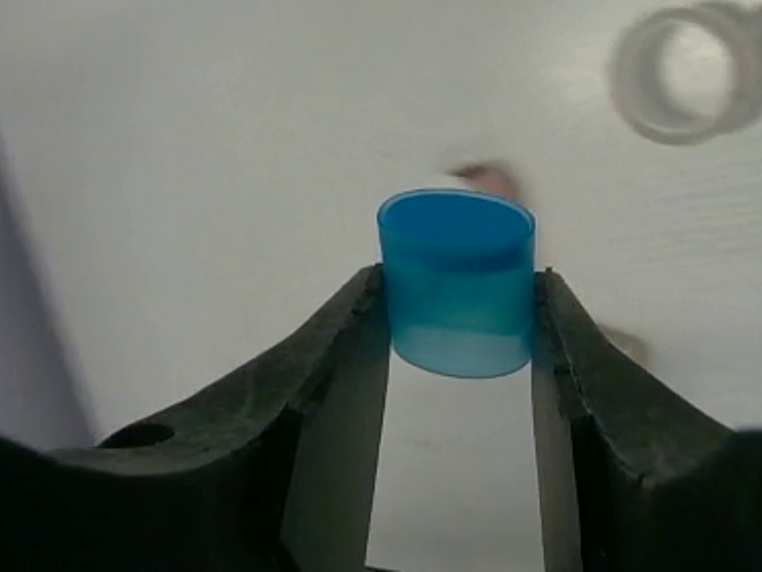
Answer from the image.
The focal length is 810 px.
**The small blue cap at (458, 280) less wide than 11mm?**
no

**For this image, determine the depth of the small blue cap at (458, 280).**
about 0.136m

